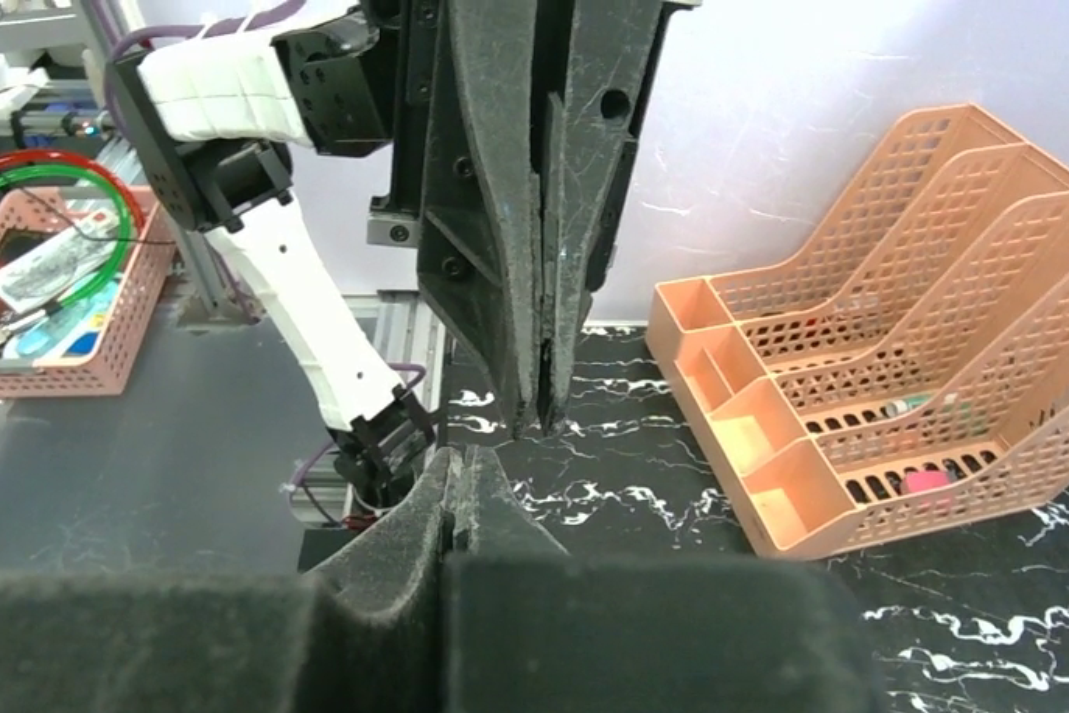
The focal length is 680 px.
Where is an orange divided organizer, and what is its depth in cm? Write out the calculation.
Pixel: (912, 372)
Opposite edges: (833, 209), (1035, 505)
Size in pixels = √((1035 − 833)² + (505 − 209)²) = 358 px
Actual size ≈ 36.9 cm
Distance = focal length × actual size ÷ size in pixels = 680 × 36.9 ÷ 358 = 70.1 cm
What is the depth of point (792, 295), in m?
0.84
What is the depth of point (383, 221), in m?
0.21
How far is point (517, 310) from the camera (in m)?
0.15
